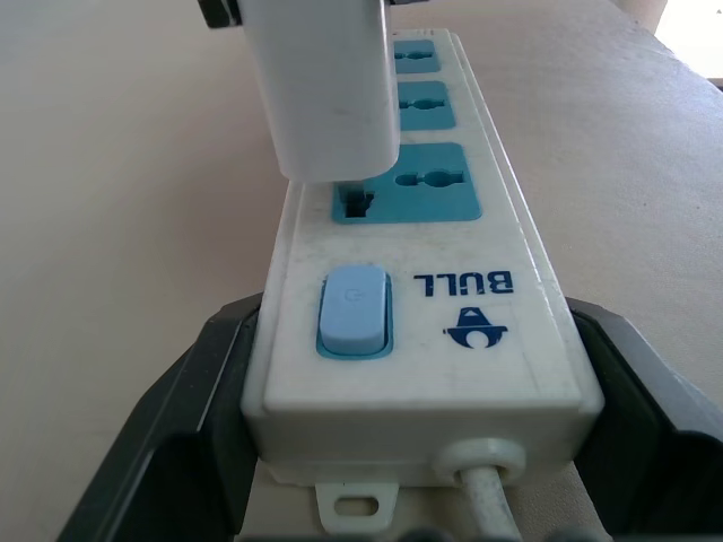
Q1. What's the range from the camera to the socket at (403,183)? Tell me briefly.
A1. The camera is 10.9cm from the socket at (403,183).

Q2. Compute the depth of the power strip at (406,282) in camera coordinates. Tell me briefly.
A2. Roughly 8.3cm from the viewpoint.

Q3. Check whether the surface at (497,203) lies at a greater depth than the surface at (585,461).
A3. yes

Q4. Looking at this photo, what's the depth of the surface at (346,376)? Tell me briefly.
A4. About 7.0cm.

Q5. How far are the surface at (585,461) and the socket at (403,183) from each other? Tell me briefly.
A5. About 7.0cm, straight-line.

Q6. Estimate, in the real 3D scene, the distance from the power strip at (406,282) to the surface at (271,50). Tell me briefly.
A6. Approximately 4.5cm.

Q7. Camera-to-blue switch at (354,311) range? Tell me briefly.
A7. Its depth is about 7.5cm.

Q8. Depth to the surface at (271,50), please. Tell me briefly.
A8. 6.5cm, roughly.

